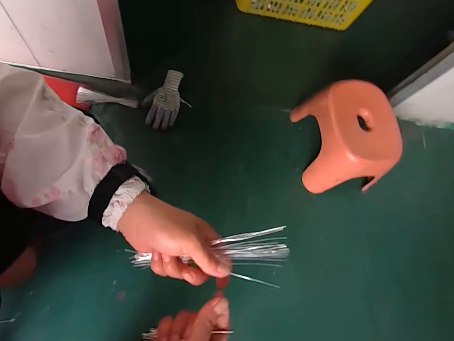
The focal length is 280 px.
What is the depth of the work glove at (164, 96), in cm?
89.1
